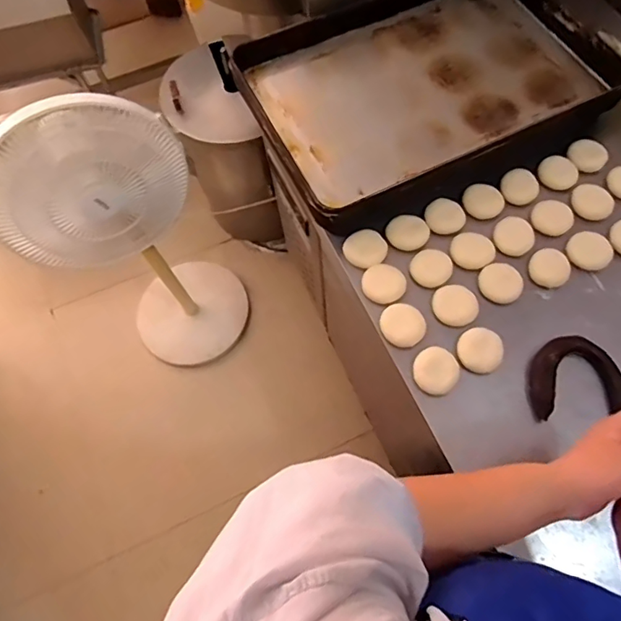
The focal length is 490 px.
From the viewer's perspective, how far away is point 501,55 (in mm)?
823

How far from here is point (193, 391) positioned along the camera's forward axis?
4.943ft

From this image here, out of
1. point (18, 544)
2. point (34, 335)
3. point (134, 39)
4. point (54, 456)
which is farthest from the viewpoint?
point (134, 39)

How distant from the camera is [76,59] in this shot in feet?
4.092

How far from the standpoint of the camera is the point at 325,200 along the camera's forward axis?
761mm

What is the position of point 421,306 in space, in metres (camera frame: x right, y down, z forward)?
(0.165, -0.007, 0.721)

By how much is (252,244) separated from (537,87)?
993 mm

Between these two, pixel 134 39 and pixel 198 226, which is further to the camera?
pixel 134 39

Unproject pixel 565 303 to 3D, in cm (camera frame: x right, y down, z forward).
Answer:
(38.2, -1.1, 71.8)

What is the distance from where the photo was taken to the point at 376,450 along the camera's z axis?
4.210 ft

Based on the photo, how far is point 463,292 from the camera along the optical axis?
705 mm

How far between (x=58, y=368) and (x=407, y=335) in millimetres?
1224

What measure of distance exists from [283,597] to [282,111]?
2.479ft

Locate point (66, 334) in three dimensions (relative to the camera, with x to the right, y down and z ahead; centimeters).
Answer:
(-75.4, 7.3, 156.3)

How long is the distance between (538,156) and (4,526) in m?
1.474

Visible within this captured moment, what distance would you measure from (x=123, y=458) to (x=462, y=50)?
4.318 feet

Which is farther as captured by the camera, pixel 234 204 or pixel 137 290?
pixel 137 290

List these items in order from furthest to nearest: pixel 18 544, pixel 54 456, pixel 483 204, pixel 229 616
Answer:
1. pixel 54 456
2. pixel 18 544
3. pixel 483 204
4. pixel 229 616

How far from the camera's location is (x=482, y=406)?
674mm

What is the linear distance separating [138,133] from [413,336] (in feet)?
1.794

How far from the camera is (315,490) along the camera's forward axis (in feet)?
0.960

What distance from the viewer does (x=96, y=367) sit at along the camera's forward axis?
5.006ft

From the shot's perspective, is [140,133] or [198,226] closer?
[140,133]
